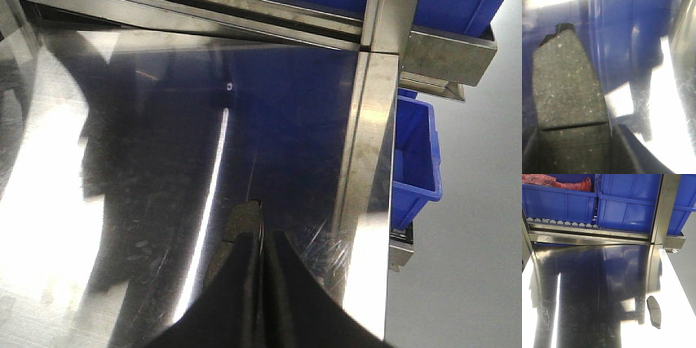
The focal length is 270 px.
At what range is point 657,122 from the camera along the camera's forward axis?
0.381 m

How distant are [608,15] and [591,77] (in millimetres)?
437

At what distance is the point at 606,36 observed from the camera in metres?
0.495

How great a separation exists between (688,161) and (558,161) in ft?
0.859

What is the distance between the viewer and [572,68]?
125mm

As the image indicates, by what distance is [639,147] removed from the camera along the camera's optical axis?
0.321ft

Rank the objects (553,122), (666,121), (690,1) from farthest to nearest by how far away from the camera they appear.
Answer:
(690,1) > (666,121) > (553,122)

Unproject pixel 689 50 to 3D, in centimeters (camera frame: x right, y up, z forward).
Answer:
(14.2, 6.5, 50.0)

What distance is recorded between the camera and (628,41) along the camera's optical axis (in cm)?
49.5

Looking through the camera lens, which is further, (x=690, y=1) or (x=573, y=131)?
(x=690, y=1)

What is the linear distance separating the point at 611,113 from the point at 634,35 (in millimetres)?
194

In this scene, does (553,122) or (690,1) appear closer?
(553,122)

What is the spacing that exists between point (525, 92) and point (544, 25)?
167 millimetres

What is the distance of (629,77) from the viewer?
43.1 centimetres

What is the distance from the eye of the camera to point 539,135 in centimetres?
11.4

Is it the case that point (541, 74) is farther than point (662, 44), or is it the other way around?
point (662, 44)

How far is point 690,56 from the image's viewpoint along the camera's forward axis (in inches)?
19.27

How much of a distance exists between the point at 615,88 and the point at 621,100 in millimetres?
23

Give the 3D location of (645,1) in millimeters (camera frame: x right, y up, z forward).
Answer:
(79, 187, 598)

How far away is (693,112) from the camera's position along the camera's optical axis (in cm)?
40.3

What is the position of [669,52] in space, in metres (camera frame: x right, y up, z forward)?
(0.105, 0.060, 0.488)

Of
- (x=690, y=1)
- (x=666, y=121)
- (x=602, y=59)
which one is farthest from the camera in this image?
(x=690, y=1)
